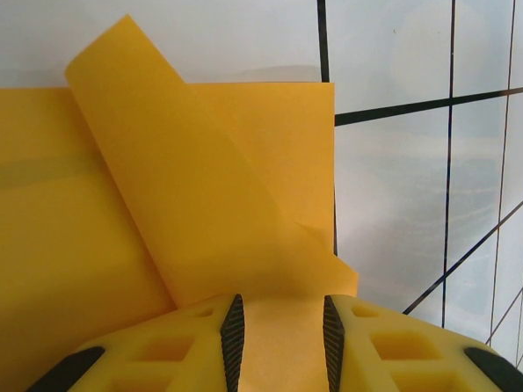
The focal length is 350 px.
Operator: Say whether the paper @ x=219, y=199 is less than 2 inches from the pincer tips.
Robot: yes
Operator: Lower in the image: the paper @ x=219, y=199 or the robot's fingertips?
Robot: the robot's fingertips
